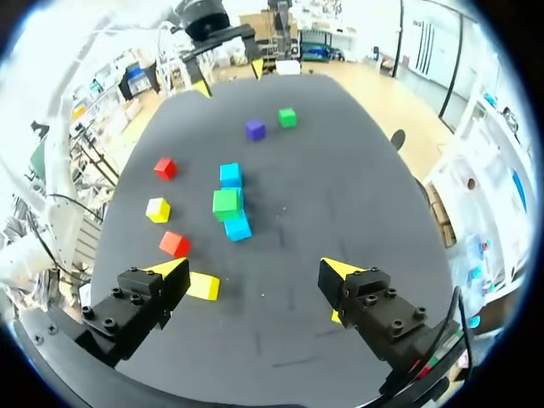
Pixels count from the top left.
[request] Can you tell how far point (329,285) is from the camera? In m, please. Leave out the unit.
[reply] 0.085
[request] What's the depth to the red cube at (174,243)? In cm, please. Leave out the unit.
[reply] 22.0
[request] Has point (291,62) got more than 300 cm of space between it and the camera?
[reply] nope
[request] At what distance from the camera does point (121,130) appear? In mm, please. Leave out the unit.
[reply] 2148
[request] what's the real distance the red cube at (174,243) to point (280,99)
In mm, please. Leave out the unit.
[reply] 447
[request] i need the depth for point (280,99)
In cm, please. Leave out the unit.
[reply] 45.3
